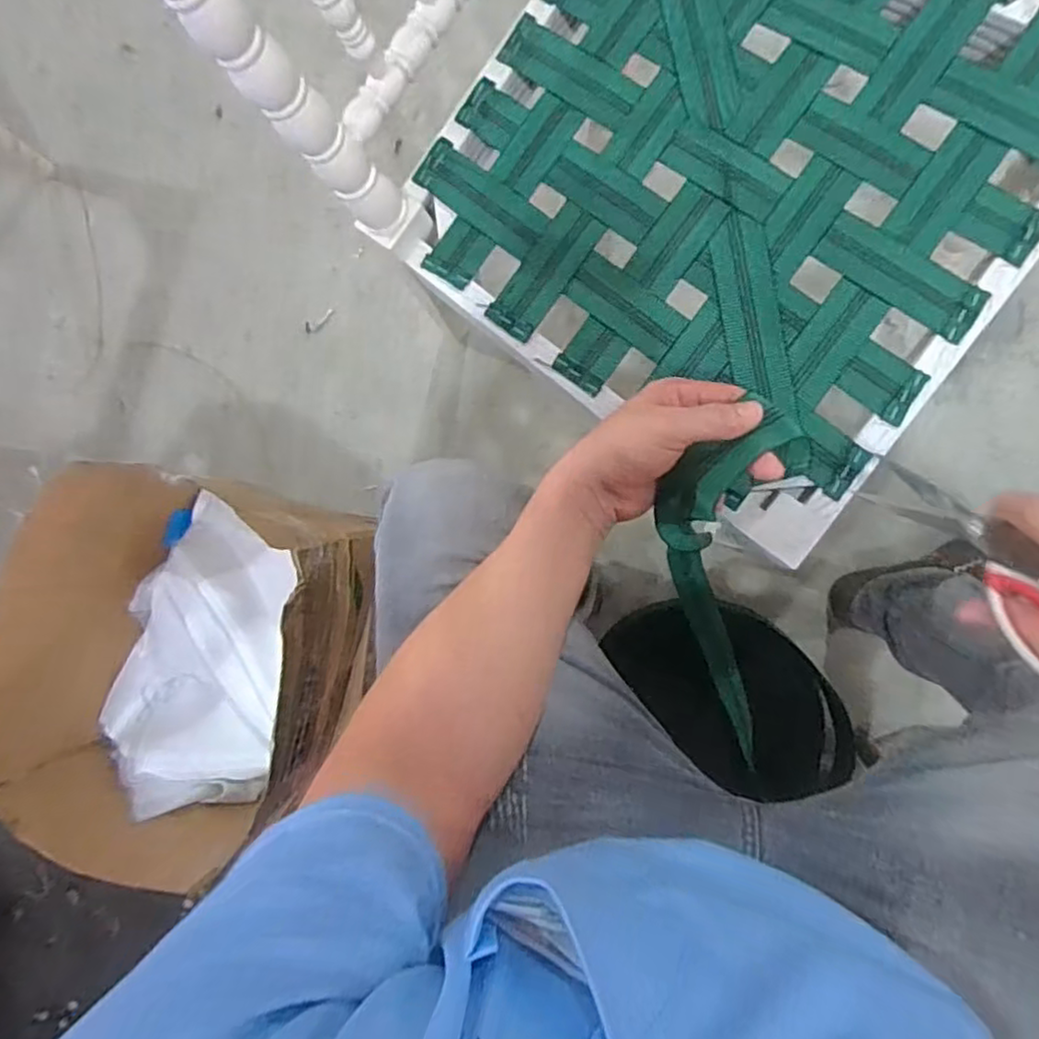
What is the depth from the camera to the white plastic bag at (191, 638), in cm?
85.2
